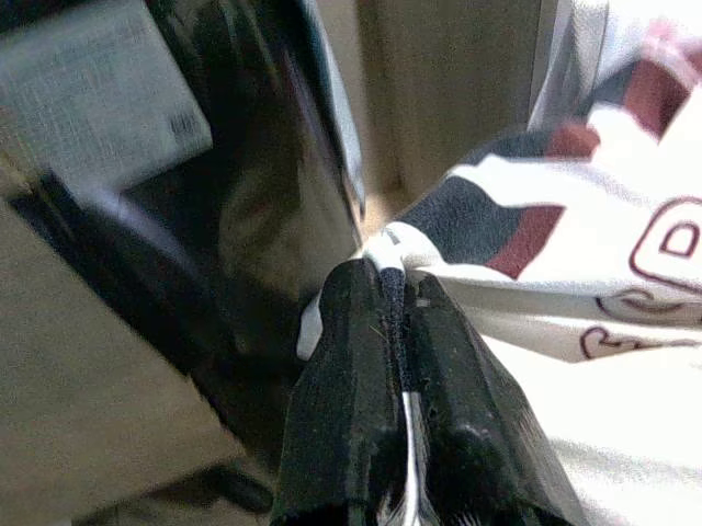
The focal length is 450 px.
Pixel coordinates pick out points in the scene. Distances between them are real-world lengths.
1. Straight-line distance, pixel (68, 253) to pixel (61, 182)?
Going straight from pixel (68, 253) to pixel (61, 182) covers 3.2 centimetres.
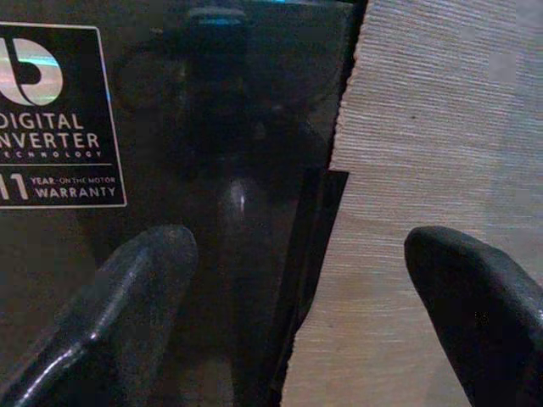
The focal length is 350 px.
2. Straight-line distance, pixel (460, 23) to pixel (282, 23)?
Going straight from pixel (460, 23) to pixel (282, 23) covers 7.3 centimetres.
